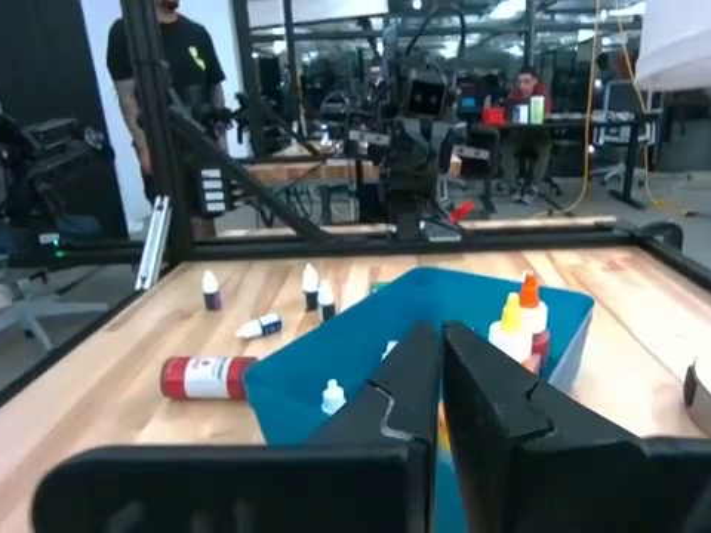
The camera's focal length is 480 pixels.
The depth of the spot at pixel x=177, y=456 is 36 mm.
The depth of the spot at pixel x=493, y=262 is 698 mm.
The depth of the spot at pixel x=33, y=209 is 800 mm.
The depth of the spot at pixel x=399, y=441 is 58 mm.
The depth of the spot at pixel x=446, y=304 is 510 mm.
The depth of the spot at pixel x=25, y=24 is 2881 mm.
